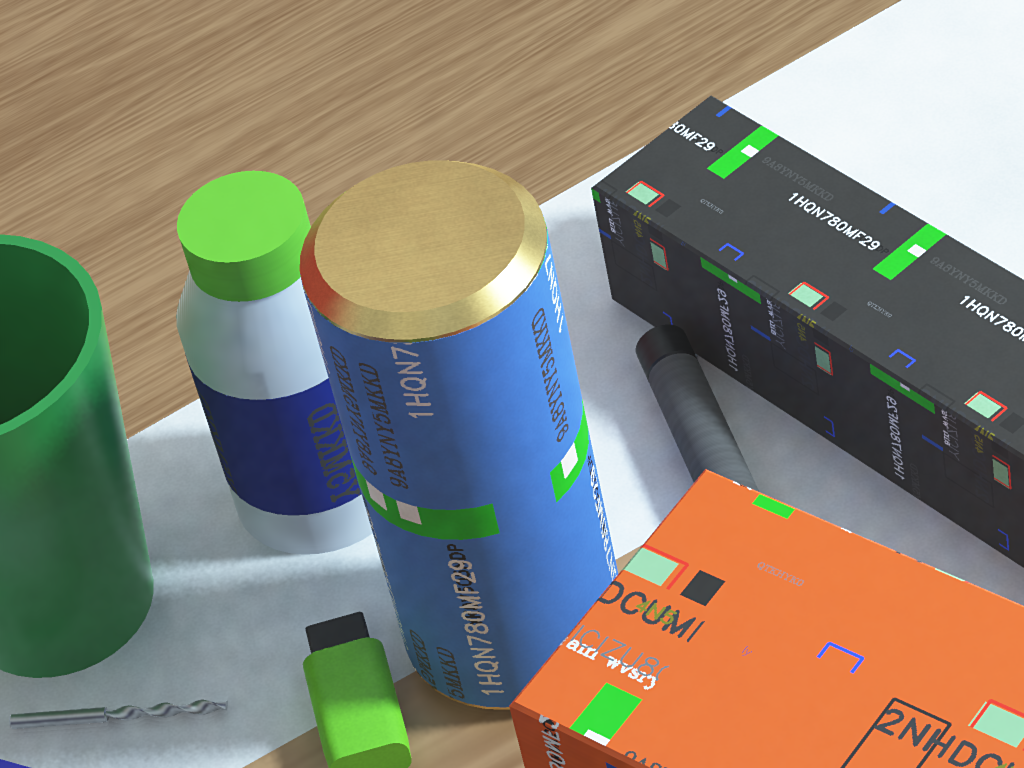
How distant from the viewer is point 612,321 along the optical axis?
879 millimetres

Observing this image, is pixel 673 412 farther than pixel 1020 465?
Yes

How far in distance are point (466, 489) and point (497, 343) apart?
4.2 centimetres

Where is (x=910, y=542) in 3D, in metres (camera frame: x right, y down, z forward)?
(0.095, 0.038, 0.814)

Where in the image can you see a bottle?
(265,365)

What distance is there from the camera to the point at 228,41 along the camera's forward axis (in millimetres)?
2168

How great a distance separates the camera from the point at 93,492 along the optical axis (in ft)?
2.580

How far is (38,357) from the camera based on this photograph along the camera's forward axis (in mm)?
816

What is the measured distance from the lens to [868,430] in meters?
0.819

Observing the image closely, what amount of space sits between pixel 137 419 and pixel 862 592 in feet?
4.578

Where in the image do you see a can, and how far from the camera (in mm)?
[461, 419], 719 mm

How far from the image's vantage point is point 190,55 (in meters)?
2.164

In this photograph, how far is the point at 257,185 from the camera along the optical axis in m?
0.792

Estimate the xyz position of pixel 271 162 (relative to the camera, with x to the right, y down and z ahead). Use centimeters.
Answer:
(-14.7, -13.6, 208.4)

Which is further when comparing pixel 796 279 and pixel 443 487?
pixel 796 279

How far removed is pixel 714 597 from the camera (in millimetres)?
589

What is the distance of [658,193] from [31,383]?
162 millimetres

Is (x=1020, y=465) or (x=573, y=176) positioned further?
(x=573, y=176)

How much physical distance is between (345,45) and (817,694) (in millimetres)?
1606
